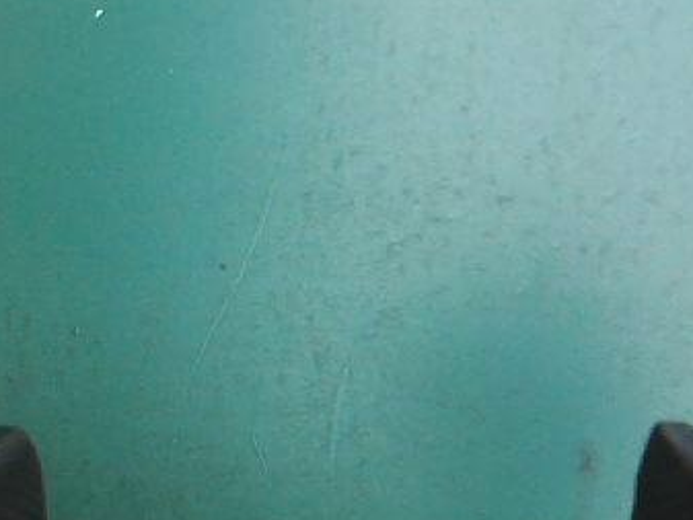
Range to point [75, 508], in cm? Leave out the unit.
31.3

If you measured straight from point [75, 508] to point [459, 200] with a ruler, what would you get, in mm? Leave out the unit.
150

